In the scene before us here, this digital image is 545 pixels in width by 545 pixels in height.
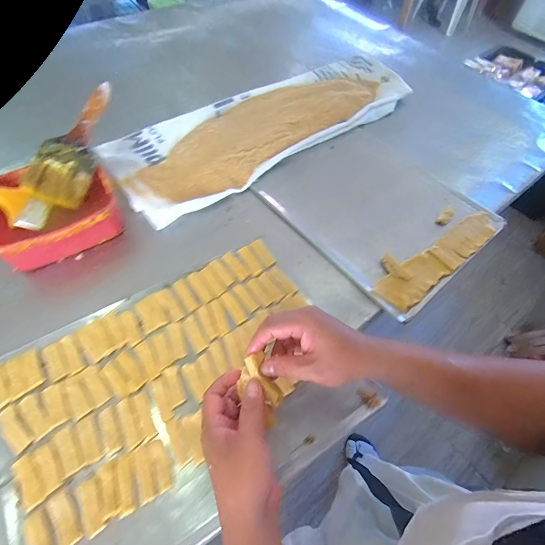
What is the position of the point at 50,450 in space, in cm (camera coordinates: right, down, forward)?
(-26.3, 21.2, 38.0)

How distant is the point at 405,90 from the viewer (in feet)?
2.88

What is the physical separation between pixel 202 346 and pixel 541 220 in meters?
1.83

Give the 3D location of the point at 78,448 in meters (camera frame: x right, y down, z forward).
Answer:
(-0.233, 0.212, 0.384)

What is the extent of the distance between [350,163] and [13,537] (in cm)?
77.0

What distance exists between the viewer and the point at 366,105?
78.0 cm

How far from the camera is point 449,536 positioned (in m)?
0.25

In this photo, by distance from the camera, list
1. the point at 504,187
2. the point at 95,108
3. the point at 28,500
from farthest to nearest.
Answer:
1. the point at 504,187
2. the point at 95,108
3. the point at 28,500

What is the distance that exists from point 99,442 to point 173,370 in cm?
11.5

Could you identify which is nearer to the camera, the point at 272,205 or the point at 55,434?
the point at 55,434

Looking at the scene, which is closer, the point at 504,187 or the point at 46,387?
the point at 46,387

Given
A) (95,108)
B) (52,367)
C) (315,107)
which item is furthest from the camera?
(315,107)

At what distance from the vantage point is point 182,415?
1.340 feet

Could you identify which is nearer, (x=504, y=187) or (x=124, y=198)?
(x=124, y=198)

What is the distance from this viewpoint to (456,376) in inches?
12.78

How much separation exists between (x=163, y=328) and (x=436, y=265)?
18.16 inches

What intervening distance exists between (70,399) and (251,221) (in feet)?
1.26

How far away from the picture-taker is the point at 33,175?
1.758ft

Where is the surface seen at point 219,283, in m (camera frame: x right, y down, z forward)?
(-0.086, 0.018, 0.515)

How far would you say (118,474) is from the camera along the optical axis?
1.225ft

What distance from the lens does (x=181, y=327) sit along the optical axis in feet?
1.55

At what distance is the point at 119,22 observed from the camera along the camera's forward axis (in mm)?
1058

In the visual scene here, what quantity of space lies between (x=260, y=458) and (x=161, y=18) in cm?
143.4
